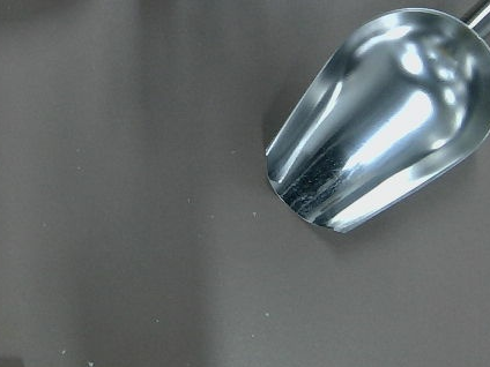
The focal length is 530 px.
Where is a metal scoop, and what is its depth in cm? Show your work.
Pixel: (388, 120)
Edge pixels: (385, 14), (474, 151)
Size in pixels = √((474 - 385)² + (151 - 14)²) = 163 px
Real size ≈ 9.6 cm
Distance from the camera = focal length × real size / size in pixels = 530 × 9.6 / 163 = 31.2 cm
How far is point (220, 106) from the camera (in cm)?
36.1
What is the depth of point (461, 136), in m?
0.316
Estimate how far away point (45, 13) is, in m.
0.381
